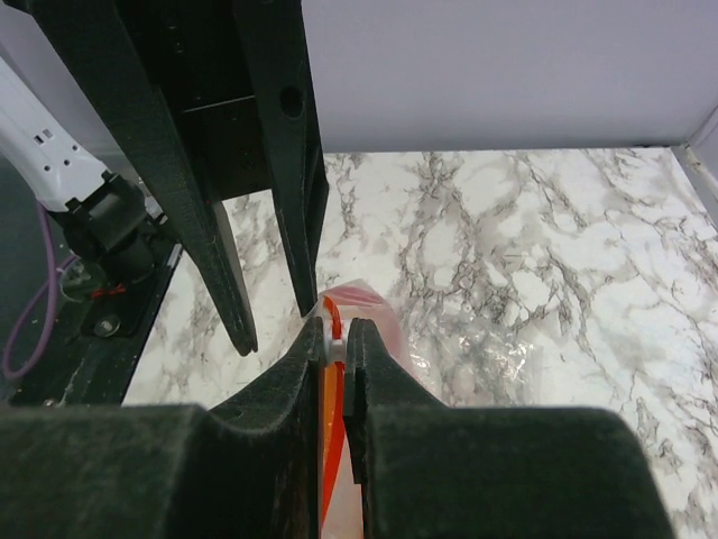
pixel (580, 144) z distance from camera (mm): 704
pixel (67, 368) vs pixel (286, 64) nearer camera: pixel (286, 64)
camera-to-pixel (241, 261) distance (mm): 586
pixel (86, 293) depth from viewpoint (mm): 565
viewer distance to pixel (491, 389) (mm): 453
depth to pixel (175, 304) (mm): 550
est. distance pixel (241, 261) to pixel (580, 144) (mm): 558
